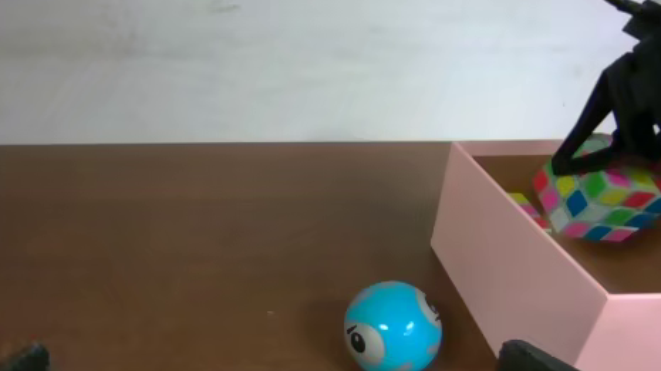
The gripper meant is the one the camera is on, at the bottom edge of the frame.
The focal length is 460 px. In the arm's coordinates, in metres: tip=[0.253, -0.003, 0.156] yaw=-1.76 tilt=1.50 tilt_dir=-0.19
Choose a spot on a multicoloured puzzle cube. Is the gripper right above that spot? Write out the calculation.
Multicoloured puzzle cube: at (606, 203)
Where the gripper would land: below the picture
Error right in the picture: about 0.222 m
Error up in the picture: about 0.204 m
Picture right, in the arm's axes = (cos(yaw), sin(yaw)) = (cos(-1.76), sin(-1.76)) = (-0.188, -0.982)
Picture up, in the arm's axes = (-sin(yaw), cos(yaw)) = (0.982, -0.188)
Move = error right * picture right + error up * picture up = 0.222 * (-0.188, -0.982) + 0.204 * (0.982, -0.188) = (0.159, -0.256) m
New position = tip + move = (0.253, -0.003) + (0.159, -0.256) = (0.412, -0.259) m
Distance to move = sqrt(0.159^2 + (-0.256)^2) = 0.301 m
Lined up (within 0.02 m)? 0.301 >= 0.02, so no
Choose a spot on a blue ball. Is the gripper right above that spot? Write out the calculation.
Blue ball: at (394, 329)
Where the gripper would land: below the picture
Error right in the picture: about 0.067 m
Error up in the picture: about 0.128 m
Picture right, in the arm's axes = (cos(yaw), sin(yaw)) = (cos(-1.76), sin(-1.76)) = (-0.188, -0.982)
Picture up, in the arm's axes = (-sin(yaw), cos(yaw)) = (0.982, -0.188)
Move = error right * picture right + error up * picture up = 0.067 * (-0.188, -0.982) + 0.128 * (0.982, -0.188) = (0.113, -0.090) m
New position = tip + move = (0.253, -0.003) + (0.113, -0.090) = (0.366, -0.093) m
Distance to move = sqrt(0.113^2 + (-0.090)^2) = 0.144 m
Lined up (within 0.02 m)? 0.144 >= 0.02, so no
